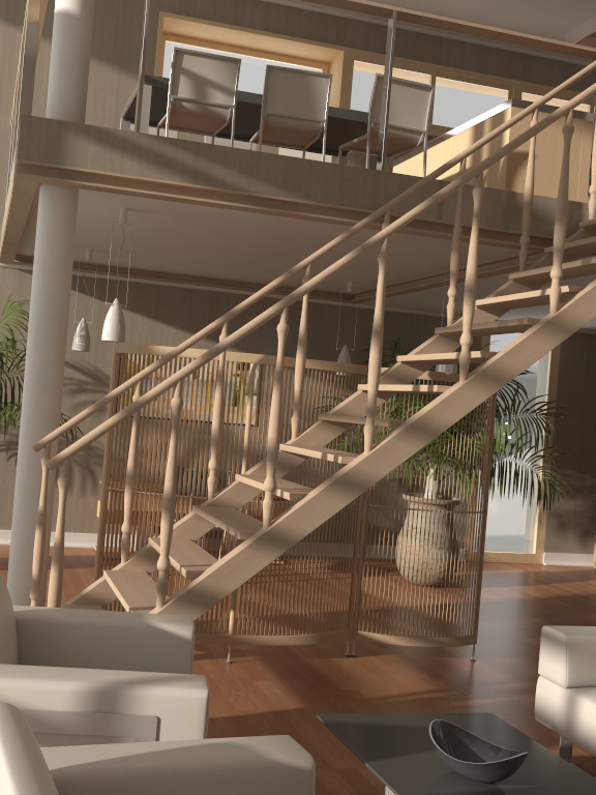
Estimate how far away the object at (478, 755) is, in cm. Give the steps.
Edges: (428, 728), (521, 764)
Real span ≈ 30.4 cm
Span in the image = √((521 − 428)² + (764 − 728)²) = 100 px
Focal length ≈ 920 px
Distance from the camera = focal length × real span / span in the image = 920 × 30.4 / 100 = 279.7 cm
